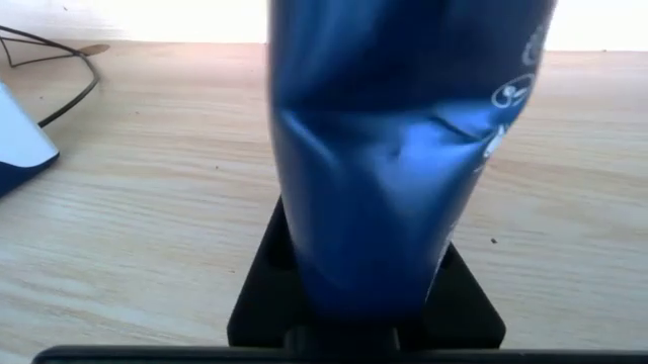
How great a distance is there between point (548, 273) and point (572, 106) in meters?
0.193

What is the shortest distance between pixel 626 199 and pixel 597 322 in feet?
0.337

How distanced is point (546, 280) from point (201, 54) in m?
0.455

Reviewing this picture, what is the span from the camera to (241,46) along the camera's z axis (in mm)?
460

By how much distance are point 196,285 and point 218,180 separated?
0.296 ft

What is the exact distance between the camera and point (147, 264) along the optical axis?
205 millimetres

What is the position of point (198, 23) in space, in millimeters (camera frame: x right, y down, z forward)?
(-174, -226, 470)

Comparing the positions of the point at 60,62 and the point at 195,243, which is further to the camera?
the point at 60,62

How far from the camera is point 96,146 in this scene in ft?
0.989

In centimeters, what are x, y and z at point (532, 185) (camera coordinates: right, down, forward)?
(14.8, 0.1, 23.5)

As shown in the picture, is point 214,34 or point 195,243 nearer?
point 195,243

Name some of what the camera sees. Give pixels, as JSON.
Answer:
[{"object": "squeezed tube", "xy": [405, 151]}]

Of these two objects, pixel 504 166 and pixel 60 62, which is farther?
pixel 60 62

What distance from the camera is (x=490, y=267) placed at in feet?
0.629

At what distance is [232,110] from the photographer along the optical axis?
33.4cm

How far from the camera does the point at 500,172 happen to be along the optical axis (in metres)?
0.246

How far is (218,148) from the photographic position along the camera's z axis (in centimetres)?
28.9

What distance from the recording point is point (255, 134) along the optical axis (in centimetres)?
30.0
